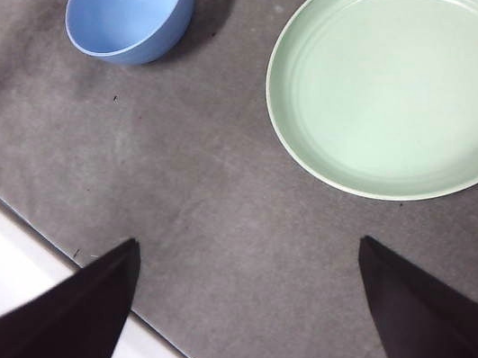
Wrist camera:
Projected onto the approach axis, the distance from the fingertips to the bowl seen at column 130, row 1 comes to 14.7 in.
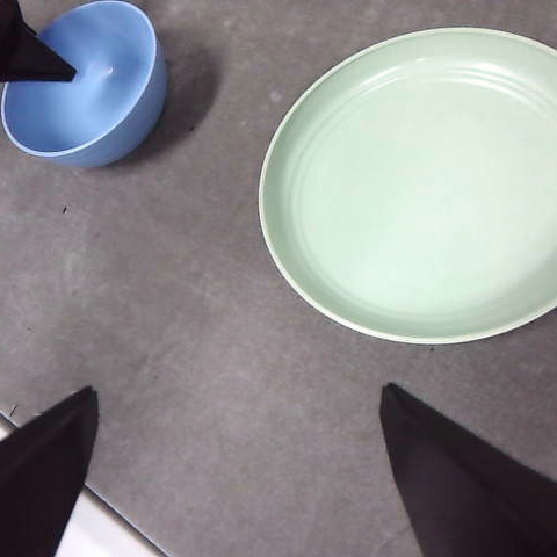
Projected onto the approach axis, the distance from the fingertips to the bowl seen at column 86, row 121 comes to 14.0 in.
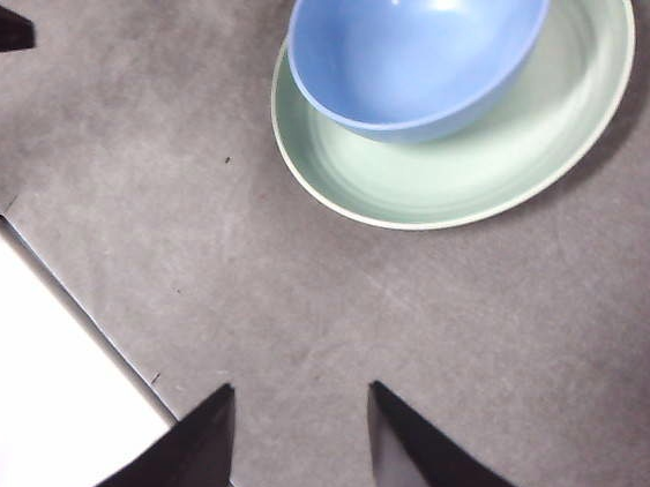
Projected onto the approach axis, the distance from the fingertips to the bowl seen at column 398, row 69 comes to 9.7 in.
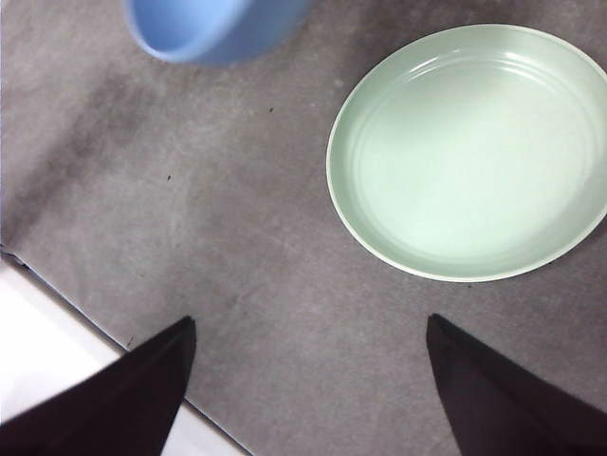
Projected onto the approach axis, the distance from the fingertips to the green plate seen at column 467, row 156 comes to 8.6 in.
